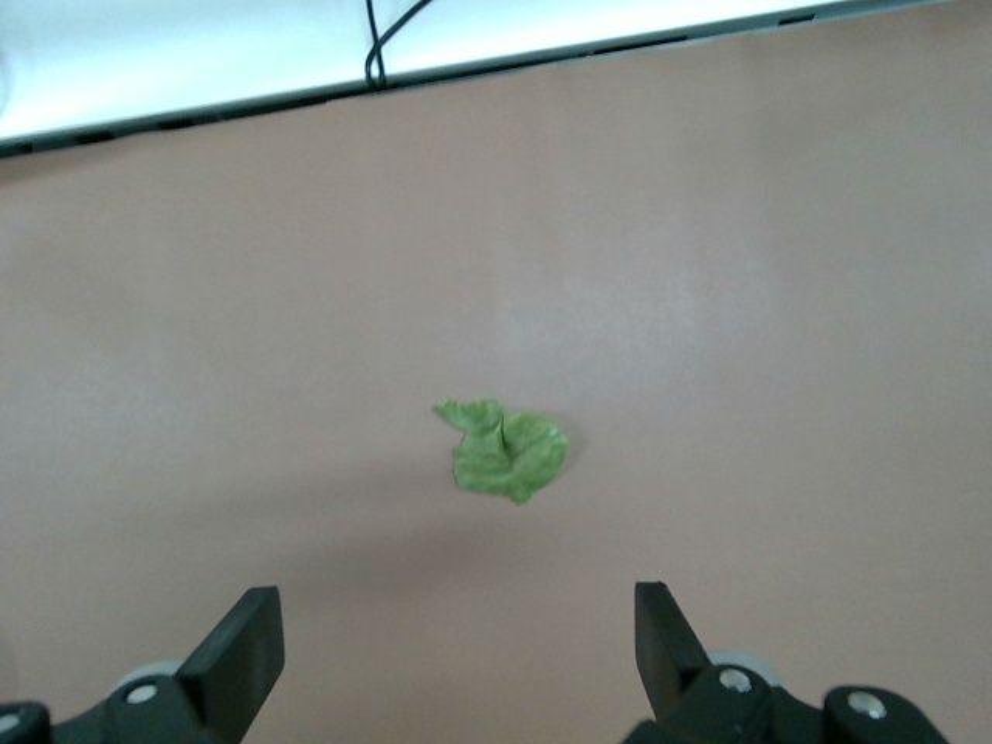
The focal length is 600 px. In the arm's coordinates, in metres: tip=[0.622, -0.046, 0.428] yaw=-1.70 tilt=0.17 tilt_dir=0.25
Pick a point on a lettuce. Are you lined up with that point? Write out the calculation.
Lettuce: at (502, 450)
Spot straight below the gripper: (513, 452)
Offset right in the image: about -0.009 m
Offset up in the image: about 0.003 m
Image right, in the arm's axes = (cos(yaw), sin(yaw)) = (cos(-1.70), sin(-1.70)) = (-0.129, -0.992)
Image up, in the arm's axes = (-sin(yaw), cos(yaw)) = (0.992, -0.129)
Move = offset right * image right + offset up * image up = -0.009 * (-0.129, -0.992) + 0.003 * (0.992, -0.129) = (0.004, 0.009) m
Goal = tip + move = (0.622, -0.046) + (0.004, 0.009) = (0.626, -0.037) m
Length of the move = sqrt(0.004^2 + 0.009^2) = 0.010 m
Lined up (within 0.02 m)? 0.010 < 0.02, so yes
